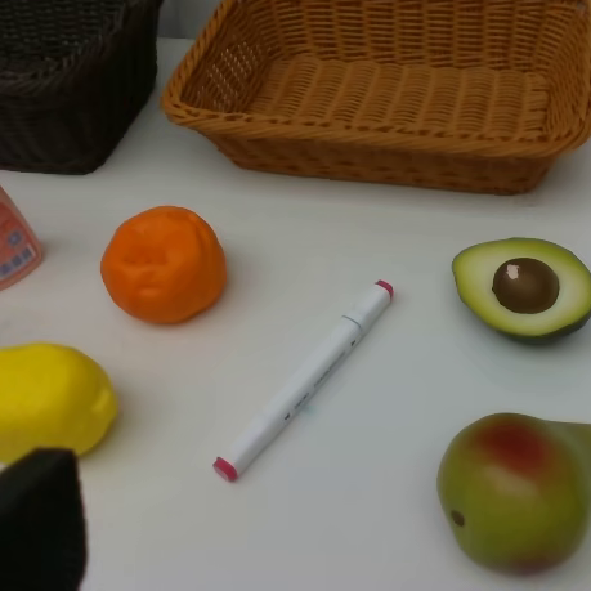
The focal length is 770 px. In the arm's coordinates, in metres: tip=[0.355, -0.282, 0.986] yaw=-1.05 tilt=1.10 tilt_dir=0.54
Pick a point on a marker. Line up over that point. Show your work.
Marker: at (304, 375)
Going straight down, the gripper lands: below the picture
Offset right in the picture ≈ -0.054 m
Offset up in the picture ≈ 0.193 m
Picture right, in the arm's axes = (cos(yaw), sin(yaw)) = (cos(-1.05), sin(-1.05)) = (0.498, -0.867)
Picture up, in the arm's axes = (-sin(yaw), cos(yaw)) = (0.867, 0.498)
Move = offset right × picture right + offset up × picture up = -0.054 × (0.498, -0.867) + 0.193 × (0.867, 0.498) = (0.140, 0.143) m
Goal = tip + move = (0.355, -0.282) + (0.140, 0.143) = (0.495, -0.139) m
Length of the move = √(0.140² + 0.143²) = 0.200 m
Lined up before the move (within 0.02 m)? 0.200 ≥ 0.02, so no
